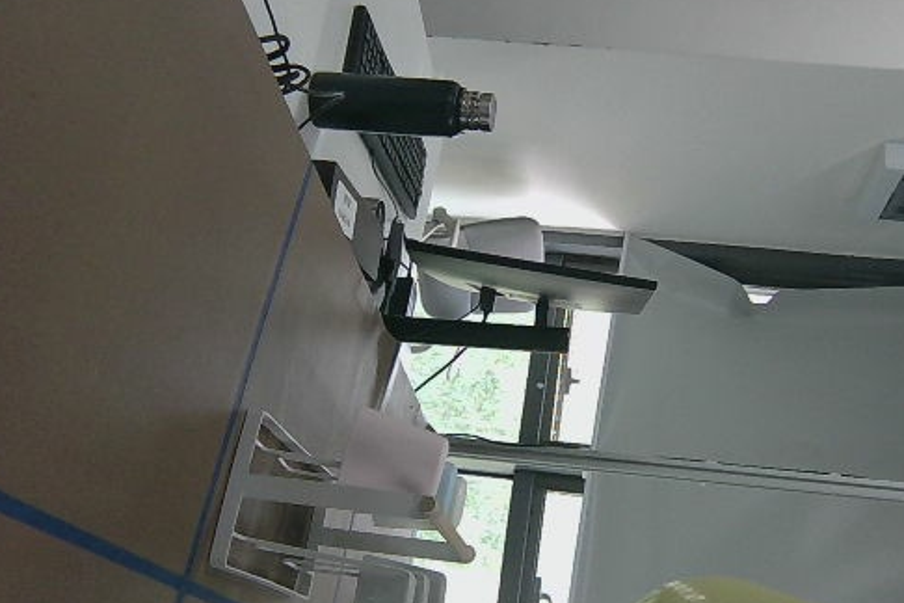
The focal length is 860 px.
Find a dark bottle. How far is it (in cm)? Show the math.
Location: (374, 103)
Opposite edges: (310, 99), (494, 111)
Span in the image = √((494 − 310)² + (111 − 99)²) = 184 px
Actual span ≈ 22.7 cm
Depth = focal length × actual span ÷ span in the image = 860 × 22.7 ÷ 184 = 106.1 cm
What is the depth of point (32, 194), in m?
0.442
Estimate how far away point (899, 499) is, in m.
1.441
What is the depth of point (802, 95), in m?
2.397
